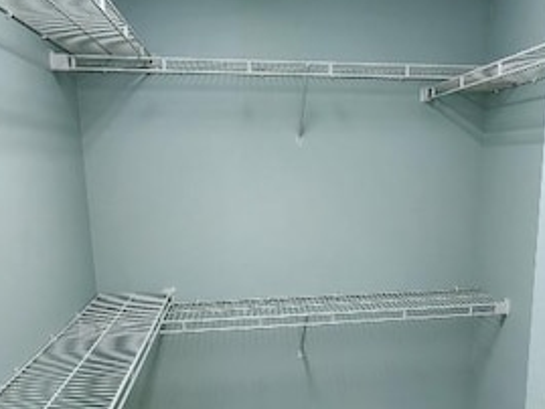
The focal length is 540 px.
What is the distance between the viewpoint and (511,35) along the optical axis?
204 centimetres

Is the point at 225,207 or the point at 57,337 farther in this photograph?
the point at 225,207

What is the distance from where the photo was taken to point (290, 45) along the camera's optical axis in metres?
2.17

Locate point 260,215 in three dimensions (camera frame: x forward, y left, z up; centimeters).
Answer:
(221, 4, -6)

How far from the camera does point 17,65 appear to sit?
162cm

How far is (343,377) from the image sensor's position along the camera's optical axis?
230 centimetres

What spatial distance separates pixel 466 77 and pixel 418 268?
2.66 feet

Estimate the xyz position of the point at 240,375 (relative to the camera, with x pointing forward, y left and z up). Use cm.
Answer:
(227, 13, -75)

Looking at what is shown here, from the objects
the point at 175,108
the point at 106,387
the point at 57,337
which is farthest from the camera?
the point at 175,108

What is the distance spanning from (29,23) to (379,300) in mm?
1543

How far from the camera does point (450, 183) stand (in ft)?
7.44

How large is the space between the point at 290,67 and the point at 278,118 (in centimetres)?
19

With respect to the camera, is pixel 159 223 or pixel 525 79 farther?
pixel 159 223

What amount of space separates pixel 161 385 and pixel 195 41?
1.37 metres

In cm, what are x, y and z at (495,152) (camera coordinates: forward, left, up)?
(215, -91, 20)

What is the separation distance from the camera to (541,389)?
115 cm

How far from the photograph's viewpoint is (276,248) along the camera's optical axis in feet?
7.30

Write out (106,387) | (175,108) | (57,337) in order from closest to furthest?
(106,387), (57,337), (175,108)

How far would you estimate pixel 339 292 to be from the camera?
2262mm

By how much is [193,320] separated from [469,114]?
55.0 inches

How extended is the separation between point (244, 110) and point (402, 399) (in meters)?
1.43

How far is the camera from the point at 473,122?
2.25 m

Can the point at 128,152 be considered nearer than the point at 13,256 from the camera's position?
No
